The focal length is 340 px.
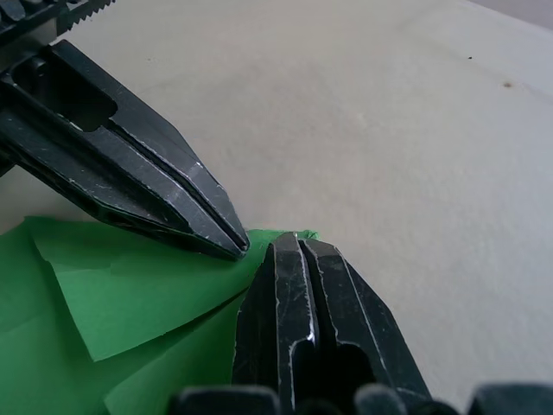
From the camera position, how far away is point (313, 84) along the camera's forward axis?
0.525 feet

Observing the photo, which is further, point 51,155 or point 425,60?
point 425,60

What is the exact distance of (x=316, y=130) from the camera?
14.2cm

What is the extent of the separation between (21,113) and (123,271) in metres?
0.049

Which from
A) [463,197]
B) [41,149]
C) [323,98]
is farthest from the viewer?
[323,98]

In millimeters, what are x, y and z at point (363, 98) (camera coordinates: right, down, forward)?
(40, -48, 153)

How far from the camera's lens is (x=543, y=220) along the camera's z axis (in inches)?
4.49

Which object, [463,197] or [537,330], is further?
[463,197]

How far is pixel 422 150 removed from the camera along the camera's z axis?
0.439 feet

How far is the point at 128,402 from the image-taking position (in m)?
0.081

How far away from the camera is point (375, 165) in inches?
5.12

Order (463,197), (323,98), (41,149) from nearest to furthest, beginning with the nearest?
1. (41,149)
2. (463,197)
3. (323,98)

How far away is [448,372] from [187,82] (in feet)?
0.512

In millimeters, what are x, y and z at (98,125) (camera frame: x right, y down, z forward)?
(-50, -22, 95)

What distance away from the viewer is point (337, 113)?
14.8cm

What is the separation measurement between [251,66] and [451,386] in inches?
6.10

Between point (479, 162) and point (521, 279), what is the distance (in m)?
0.048

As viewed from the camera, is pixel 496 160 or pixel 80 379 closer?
pixel 80 379

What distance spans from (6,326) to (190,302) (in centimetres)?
5.0

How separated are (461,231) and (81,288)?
0.396ft

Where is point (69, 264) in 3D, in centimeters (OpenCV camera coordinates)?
(-6.2, 1.8, 10.0)

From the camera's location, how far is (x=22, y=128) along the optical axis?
83mm

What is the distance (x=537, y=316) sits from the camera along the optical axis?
97 millimetres
